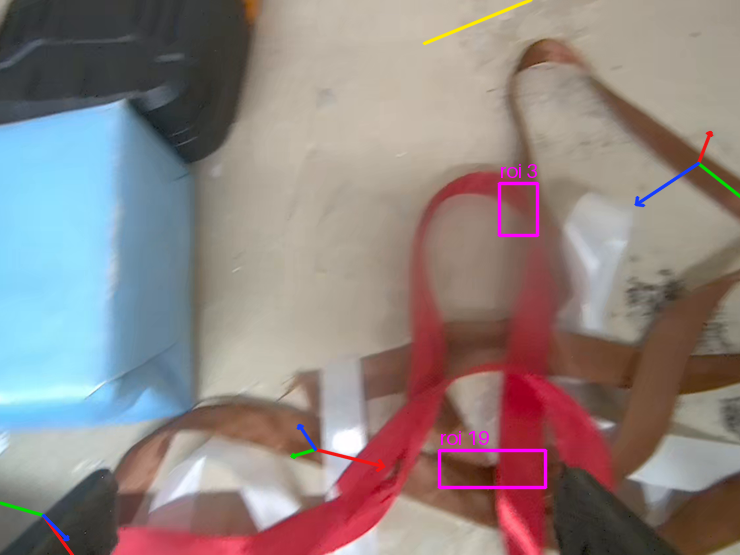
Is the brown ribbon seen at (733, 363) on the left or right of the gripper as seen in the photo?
right
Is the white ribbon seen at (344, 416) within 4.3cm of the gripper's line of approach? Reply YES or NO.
NO
